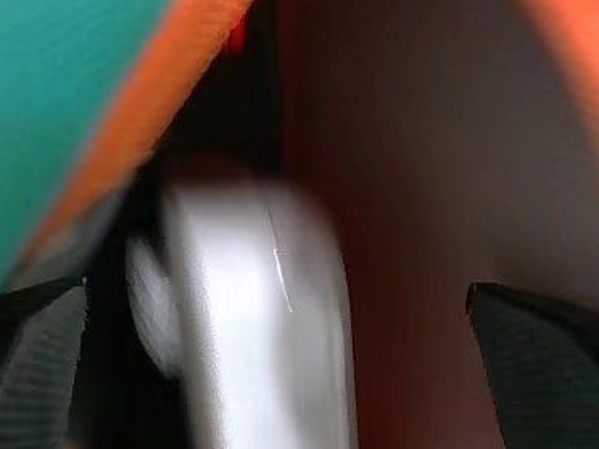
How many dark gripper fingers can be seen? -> Two gripper fingers can be seen.
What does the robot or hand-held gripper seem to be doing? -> It seems to be reaching in with its jaws open, perhaps to grasp a blurry white object.
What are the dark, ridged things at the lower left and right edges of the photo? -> The gripper's fingers
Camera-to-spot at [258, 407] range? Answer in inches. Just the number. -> 4.3
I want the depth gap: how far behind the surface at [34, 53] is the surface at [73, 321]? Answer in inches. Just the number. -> 0.8
